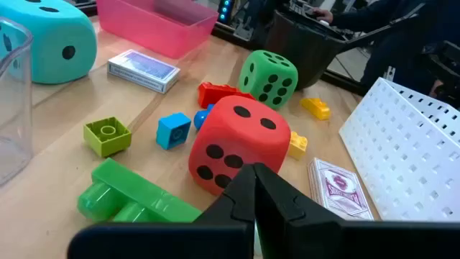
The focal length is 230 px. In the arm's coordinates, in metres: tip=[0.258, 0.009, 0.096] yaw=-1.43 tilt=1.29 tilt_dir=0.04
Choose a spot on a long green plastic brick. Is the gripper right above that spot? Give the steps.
Long green plastic brick: pixel (136, 194)
Where the gripper would land: below the image
Error right in the image ≈ -0.058 m
Error up in the image ≈ 0.033 m
Image right, in the arm's axes = (cos(yaw), sin(yaw)) = (cos(-1.43), sin(-1.43)) = (0.140, -0.990)
Image up, in the arm's axes = (-sin(yaw), cos(yaw)) = (0.990, 0.140)
Move = error right * image right + error up * image up = -0.058 * (0.140, -0.990) + 0.033 * (0.990, 0.140) = (0.025, 0.062) m
Goal = tip + move = (0.258, 0.009) + (0.025, 0.062) = (0.283, 0.071) m
Length of the move = sqrt(0.025^2 + 0.062^2) = 0.067 m
Lined up (within 0.02 m)? 0.067 >= 0.02, so no
